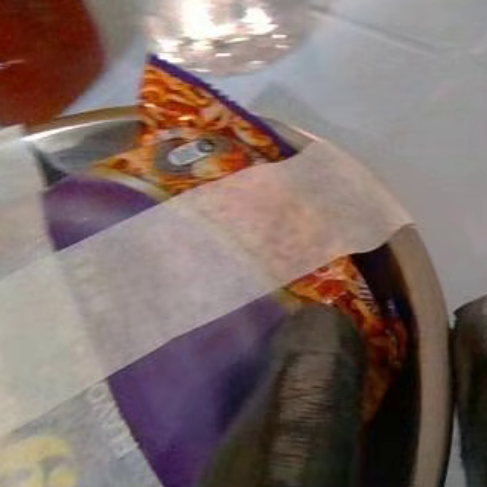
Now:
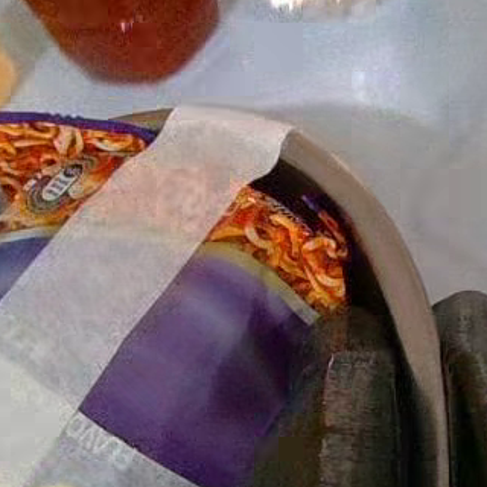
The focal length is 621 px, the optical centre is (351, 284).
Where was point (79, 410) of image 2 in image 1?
moved
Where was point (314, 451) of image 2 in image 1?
on the gripper
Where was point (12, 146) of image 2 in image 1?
moved
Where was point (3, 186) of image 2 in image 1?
moved
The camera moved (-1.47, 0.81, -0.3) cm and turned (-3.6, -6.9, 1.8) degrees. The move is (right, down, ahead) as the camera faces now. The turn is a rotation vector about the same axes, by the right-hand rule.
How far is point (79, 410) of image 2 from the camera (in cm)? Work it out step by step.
In image 1: it moved, so can't triangulate
Depth by eye: about 10.1 cm
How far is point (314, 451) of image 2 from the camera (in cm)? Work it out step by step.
In image 1: it moves with the camera, so can't triangulate
Depth by eye: about 6.2 cm
